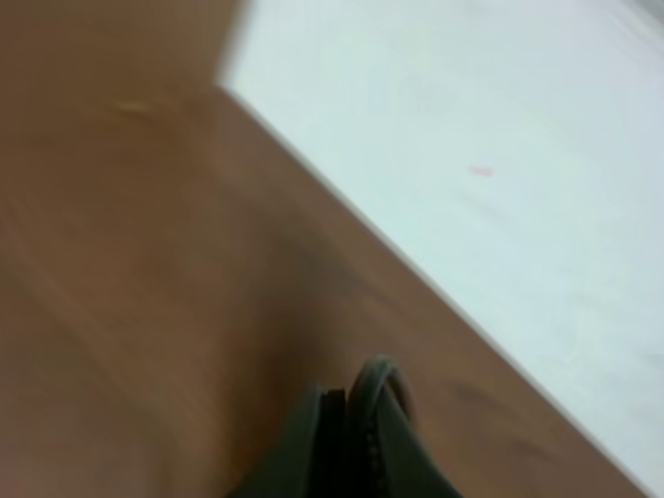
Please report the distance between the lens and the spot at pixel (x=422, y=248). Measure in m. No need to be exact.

around 0.59 metres

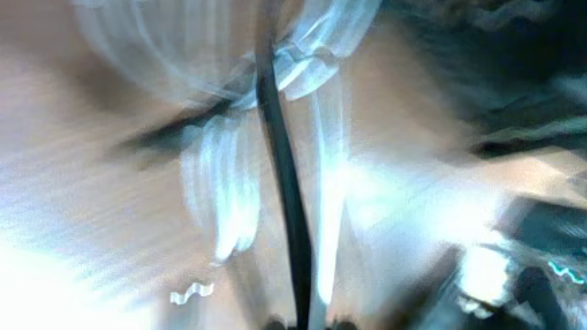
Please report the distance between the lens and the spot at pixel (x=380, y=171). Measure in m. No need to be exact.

around 0.41 metres

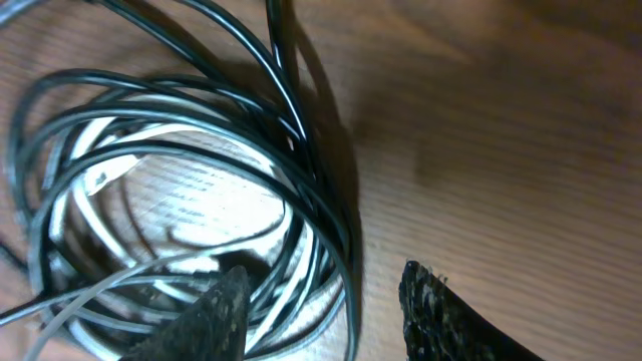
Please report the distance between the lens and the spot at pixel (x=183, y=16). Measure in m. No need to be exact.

around 0.12 metres

